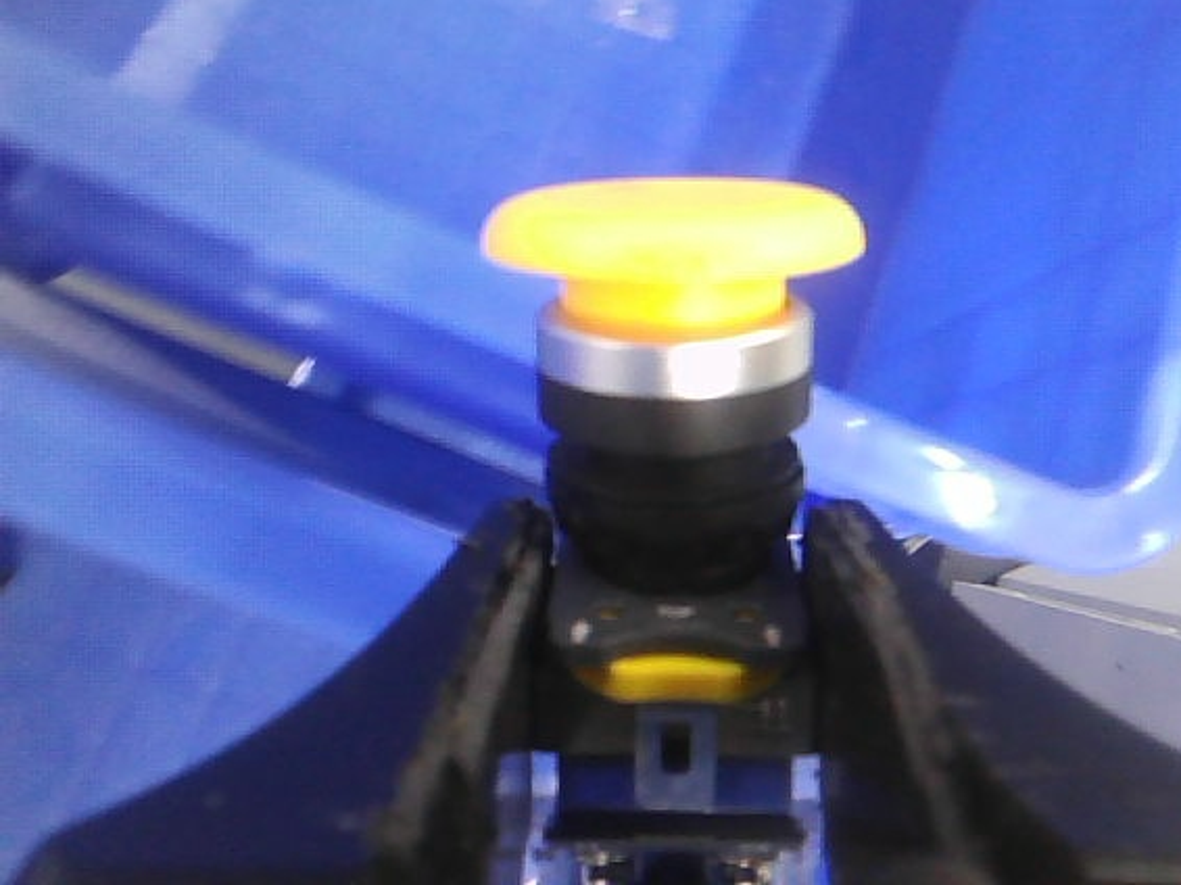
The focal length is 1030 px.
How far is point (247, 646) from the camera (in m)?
0.30
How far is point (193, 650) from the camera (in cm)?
29.9
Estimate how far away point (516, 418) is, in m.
0.20
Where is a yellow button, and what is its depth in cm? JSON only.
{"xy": [656, 257], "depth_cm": 10.7}
